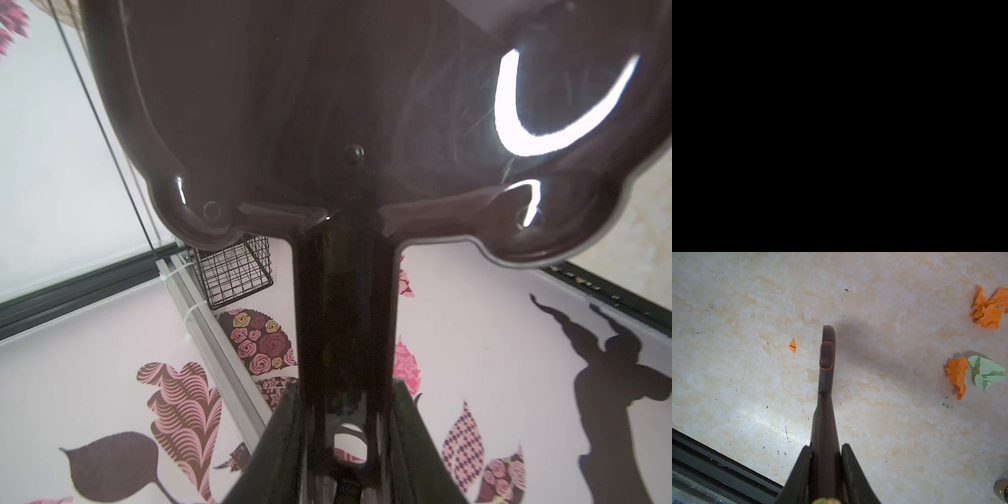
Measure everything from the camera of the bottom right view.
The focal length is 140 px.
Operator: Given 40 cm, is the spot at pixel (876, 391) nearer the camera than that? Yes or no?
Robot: yes
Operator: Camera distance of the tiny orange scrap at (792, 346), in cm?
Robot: Looks like 29.4 cm.
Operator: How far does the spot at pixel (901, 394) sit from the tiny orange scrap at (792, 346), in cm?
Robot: roughly 25.9 cm
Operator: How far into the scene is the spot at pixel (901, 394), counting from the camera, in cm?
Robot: The spot at pixel (901, 394) sits about 32.6 cm away.
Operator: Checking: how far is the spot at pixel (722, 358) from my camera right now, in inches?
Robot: Close to 10.7 in.
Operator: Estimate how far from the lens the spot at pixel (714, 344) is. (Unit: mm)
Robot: Estimated at 271 mm.
